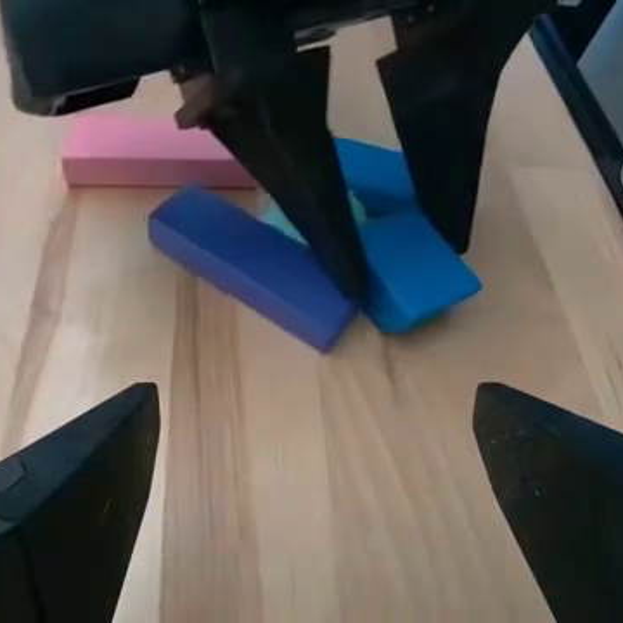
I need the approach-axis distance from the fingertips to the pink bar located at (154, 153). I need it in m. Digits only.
0.129
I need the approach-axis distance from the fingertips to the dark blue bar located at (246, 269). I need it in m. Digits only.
0.087
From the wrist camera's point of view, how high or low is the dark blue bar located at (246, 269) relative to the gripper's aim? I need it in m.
up by 0.006
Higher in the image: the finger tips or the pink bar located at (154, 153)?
the pink bar located at (154, 153)
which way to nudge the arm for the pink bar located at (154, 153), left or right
left
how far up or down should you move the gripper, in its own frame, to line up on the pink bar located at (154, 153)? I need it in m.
up by 0.041
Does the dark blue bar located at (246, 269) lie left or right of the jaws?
left
